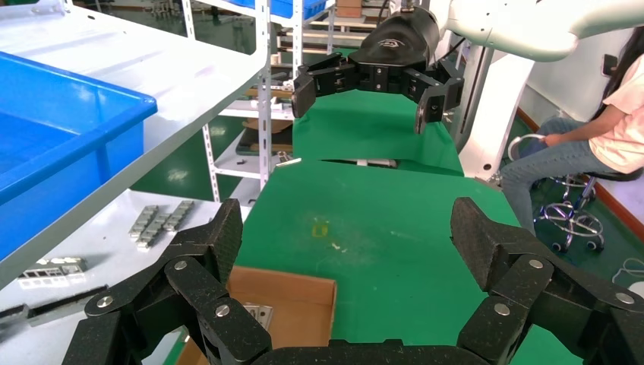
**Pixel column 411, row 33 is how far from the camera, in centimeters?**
34.5cm

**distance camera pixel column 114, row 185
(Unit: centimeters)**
31.5cm

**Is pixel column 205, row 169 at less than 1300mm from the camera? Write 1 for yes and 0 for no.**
0

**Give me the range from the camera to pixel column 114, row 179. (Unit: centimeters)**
31.2cm

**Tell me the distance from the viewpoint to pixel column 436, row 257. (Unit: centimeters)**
62.3cm

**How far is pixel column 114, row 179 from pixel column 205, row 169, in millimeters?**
2021mm

